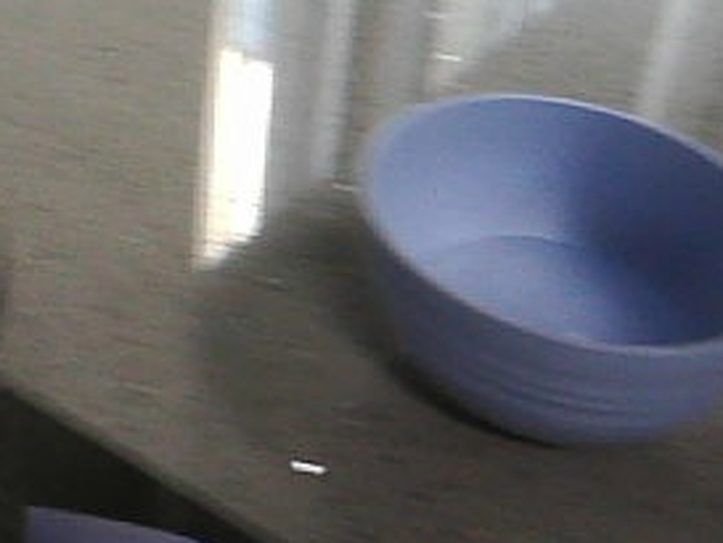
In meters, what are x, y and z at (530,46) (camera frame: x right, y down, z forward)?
(0.089, -0.118, 0.676)

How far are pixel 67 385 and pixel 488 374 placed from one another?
0.138 m

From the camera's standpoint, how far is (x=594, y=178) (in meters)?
0.495

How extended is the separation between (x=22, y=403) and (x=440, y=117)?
0.173 m

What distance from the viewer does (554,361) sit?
0.391 m

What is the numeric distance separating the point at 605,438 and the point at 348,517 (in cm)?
8.4

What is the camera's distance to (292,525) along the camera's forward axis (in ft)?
1.319

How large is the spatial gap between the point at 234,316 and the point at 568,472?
5.07 inches

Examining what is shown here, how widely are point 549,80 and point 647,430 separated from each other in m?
0.277

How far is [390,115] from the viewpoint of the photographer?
1.972ft

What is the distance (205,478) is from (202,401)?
3.4 centimetres

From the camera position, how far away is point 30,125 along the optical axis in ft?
1.807

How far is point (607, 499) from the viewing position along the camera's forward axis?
16.77 inches

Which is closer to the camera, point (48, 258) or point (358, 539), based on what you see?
point (358, 539)

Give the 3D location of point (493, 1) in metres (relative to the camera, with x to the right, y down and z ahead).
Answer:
(0.074, -0.150, 0.711)

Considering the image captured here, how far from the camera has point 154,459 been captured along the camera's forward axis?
41.6 centimetres

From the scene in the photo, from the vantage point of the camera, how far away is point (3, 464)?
9.6cm

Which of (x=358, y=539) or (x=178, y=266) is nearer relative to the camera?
(x=358, y=539)

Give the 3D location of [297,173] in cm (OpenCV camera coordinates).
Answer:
(-2.7, -4.1, 55.2)

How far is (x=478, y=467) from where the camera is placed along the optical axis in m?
0.429
